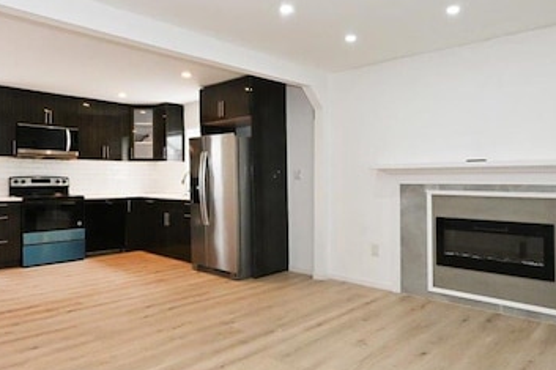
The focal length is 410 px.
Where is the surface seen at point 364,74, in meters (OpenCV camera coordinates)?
(0.99, -1.26, 4.65)

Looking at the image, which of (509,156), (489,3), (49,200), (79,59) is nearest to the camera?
(489,3)

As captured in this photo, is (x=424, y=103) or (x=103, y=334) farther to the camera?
(x=424, y=103)

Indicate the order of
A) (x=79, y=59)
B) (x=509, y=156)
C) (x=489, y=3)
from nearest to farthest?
(x=489, y=3), (x=509, y=156), (x=79, y=59)

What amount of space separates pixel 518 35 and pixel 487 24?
47 cm

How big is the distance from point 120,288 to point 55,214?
212 cm

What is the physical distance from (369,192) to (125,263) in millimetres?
3679

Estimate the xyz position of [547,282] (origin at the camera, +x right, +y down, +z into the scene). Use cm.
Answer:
(230, 84, 345)

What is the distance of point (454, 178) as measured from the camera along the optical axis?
3.96 meters

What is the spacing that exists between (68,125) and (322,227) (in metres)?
4.21

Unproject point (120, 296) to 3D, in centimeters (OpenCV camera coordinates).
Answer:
(-163, 116, 422)

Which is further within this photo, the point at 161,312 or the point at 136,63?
the point at 136,63

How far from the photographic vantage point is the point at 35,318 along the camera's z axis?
353 centimetres

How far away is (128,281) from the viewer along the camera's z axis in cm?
488

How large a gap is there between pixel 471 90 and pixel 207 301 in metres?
3.29

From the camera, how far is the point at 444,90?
4.03 metres

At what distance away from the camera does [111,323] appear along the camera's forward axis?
135 inches

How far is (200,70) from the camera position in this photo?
471cm

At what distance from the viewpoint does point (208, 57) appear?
3667 millimetres

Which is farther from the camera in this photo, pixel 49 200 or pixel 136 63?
pixel 49 200

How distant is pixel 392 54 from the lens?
13.8 feet

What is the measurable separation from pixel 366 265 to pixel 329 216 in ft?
2.35

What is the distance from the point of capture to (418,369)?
102 inches
